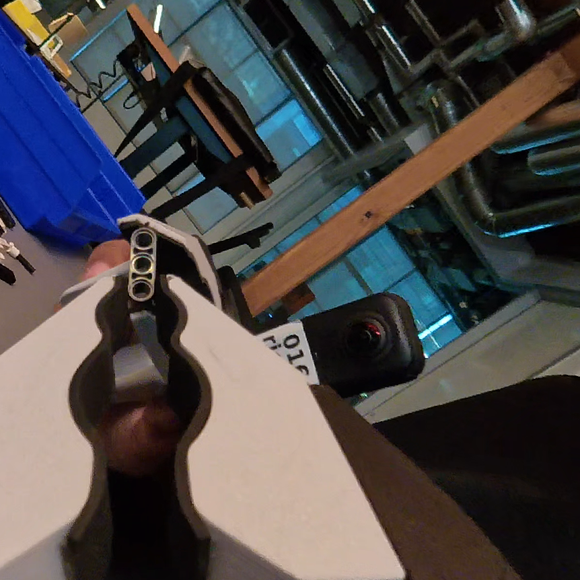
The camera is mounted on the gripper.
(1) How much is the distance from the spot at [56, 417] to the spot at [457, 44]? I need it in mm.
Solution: 4692
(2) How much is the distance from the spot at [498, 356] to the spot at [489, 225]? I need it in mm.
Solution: 954
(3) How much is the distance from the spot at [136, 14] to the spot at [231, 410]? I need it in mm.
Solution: 1906
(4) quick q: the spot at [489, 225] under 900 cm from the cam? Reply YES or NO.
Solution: YES
